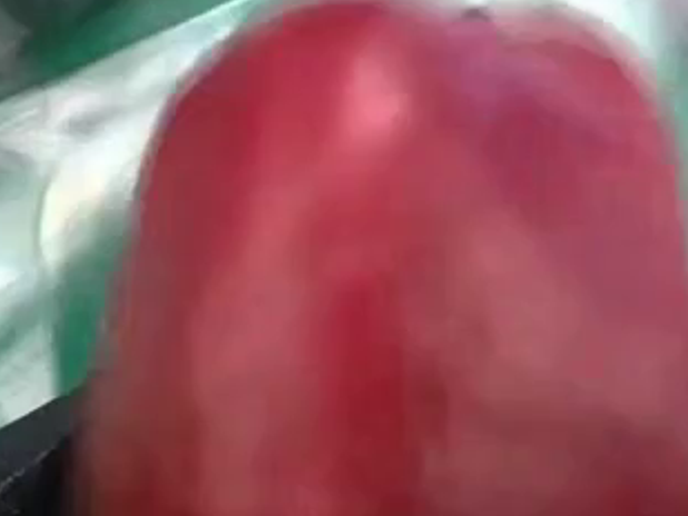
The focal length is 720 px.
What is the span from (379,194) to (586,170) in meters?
0.02

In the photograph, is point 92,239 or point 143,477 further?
point 92,239

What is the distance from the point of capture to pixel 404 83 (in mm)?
72

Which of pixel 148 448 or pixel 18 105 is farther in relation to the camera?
pixel 18 105

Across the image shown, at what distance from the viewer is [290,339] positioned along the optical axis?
0.07 m

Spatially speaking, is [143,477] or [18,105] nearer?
[143,477]

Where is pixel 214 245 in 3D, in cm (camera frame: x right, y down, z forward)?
(-1.3, -0.1, 7.0)

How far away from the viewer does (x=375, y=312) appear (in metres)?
0.07

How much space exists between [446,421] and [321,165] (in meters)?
0.03

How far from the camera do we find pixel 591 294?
2.71 inches

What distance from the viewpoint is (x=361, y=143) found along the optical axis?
0.07 meters

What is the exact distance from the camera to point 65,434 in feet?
0.26

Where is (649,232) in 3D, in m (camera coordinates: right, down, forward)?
(0.030, -0.002, 0.074)

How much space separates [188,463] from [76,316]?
50 mm

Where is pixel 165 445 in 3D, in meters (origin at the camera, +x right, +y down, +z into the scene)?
(-0.017, 0.018, 0.067)

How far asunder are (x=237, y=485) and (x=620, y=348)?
0.04 meters

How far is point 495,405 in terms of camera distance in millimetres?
63

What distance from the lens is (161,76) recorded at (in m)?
0.11

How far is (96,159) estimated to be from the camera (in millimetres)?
107
